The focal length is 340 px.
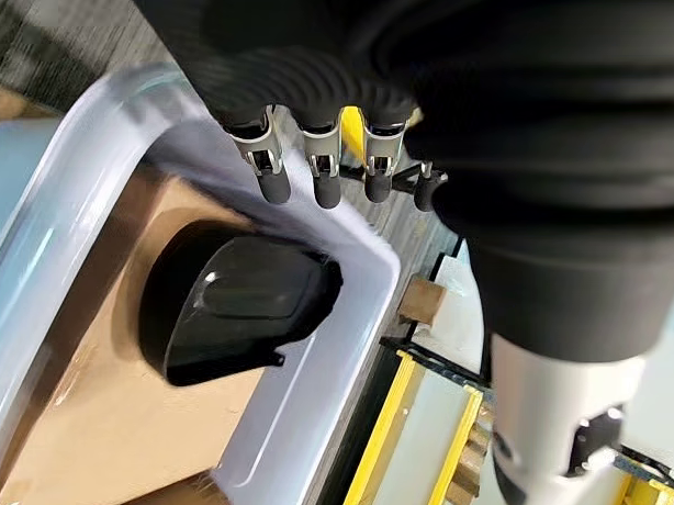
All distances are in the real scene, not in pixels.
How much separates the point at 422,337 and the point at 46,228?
1.664m

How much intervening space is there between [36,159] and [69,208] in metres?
0.045

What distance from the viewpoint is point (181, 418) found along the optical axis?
30.9 cm

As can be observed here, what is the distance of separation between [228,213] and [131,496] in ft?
0.865

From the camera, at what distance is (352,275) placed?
45.9 cm

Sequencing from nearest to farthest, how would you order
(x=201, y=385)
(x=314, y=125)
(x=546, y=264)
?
(x=546, y=264), (x=314, y=125), (x=201, y=385)

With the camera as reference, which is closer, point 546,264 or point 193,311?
point 546,264

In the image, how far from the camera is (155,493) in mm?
328

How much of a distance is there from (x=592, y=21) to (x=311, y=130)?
104 millimetres

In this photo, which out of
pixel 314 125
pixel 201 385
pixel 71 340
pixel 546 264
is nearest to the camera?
pixel 546 264

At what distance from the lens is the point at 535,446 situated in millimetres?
76

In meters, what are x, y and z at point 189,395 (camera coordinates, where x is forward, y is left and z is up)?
(0.306, 0.134, -0.130)

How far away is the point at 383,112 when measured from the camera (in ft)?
0.386

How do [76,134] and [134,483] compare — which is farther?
[134,483]

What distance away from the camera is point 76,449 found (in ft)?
0.763

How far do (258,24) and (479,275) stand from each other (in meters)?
0.067

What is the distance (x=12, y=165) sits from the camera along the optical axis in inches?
7.51

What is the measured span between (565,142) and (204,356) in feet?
1.032

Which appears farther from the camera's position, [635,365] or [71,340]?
[71,340]

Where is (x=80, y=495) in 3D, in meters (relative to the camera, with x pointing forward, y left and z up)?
(0.248, 0.192, -0.183)

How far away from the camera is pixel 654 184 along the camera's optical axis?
4.8cm

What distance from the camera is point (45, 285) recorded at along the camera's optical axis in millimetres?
151

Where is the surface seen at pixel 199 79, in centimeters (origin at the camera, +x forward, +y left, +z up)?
(9.0, 3.5, 4.3)
